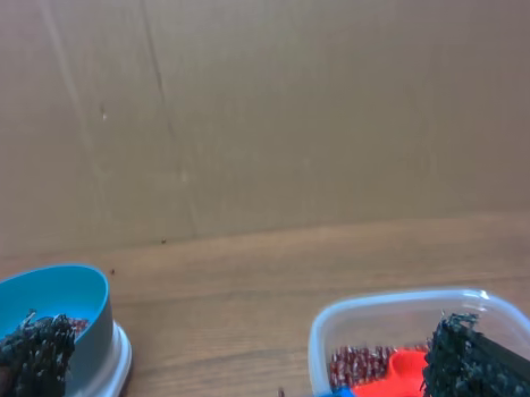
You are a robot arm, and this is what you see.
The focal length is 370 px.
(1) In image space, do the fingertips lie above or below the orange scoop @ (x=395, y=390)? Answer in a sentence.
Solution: In the photo, the fingertips are above the orange scoop @ (x=395, y=390).
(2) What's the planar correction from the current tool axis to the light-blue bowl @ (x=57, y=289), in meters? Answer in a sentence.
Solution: Aligning the claw with the light-blue bowl @ (x=57, y=289) in gripper coordinates takes 0.212 m to the left and 0.175 m down.
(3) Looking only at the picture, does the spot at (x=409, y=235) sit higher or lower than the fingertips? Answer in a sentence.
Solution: The spot at (x=409, y=235) is higher in the picture.
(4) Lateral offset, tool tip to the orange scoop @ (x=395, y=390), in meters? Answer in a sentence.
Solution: To be in line with the orange scoop @ (x=395, y=390), the fingertips should slide 0.090 m to the right.
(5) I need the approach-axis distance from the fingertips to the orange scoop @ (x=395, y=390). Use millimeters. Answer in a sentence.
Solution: The remaining forward travel before the fingers are even with the orange scoop @ (x=395, y=390) is 92 mm.
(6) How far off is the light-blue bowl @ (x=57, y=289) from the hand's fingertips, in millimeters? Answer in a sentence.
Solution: The light-blue bowl @ (x=57, y=289) sits 366 mm from the gripper's fingertips.
